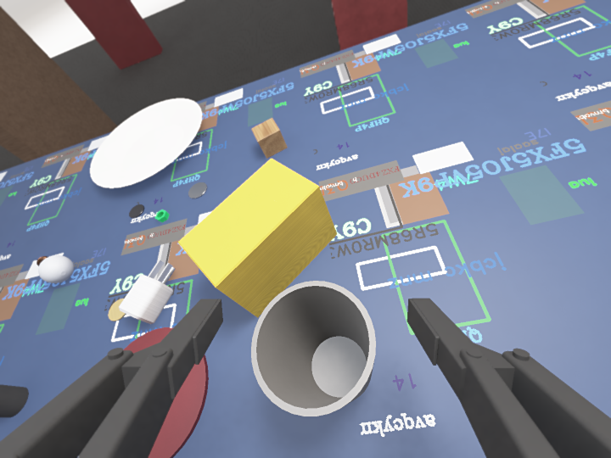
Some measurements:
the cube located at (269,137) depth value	340 mm.
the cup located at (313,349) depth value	217 mm.
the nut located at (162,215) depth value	348 mm.
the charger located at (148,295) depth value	266 mm.
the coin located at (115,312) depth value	296 mm.
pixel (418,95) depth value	344 mm.
